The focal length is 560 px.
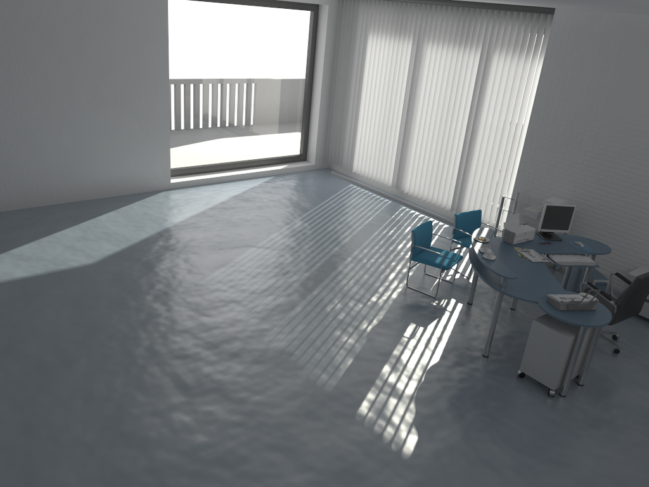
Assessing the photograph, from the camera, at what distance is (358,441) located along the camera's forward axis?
422 cm

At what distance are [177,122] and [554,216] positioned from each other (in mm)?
5960

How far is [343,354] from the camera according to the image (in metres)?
5.26

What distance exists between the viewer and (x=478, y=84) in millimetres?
8146

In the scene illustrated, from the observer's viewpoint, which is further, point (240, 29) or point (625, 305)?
point (240, 29)

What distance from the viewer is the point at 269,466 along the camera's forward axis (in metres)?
3.91

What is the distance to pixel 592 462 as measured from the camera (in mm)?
4243

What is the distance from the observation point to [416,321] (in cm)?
594

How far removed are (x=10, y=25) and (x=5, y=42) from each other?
0.22 m

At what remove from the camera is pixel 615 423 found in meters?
4.69

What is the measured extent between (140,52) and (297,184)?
11.0 ft

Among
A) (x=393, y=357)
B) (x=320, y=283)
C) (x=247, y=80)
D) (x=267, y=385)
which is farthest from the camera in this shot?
(x=247, y=80)

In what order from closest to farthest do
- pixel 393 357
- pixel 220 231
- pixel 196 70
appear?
pixel 393 357, pixel 220 231, pixel 196 70

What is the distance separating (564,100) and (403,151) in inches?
115

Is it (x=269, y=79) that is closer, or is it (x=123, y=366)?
(x=123, y=366)

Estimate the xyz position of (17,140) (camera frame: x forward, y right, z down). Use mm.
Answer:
(7425, -4057, -1361)

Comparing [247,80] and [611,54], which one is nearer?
[611,54]

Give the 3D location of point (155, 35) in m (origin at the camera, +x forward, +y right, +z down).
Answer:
(8.09, -2.43, -2.99)

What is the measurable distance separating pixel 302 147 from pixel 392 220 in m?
3.05

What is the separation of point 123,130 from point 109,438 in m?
5.44

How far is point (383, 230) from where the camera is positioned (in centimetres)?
830

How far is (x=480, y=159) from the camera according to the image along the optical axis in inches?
328

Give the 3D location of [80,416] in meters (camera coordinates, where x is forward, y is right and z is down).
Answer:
(4.18, -1.82, 1.29)
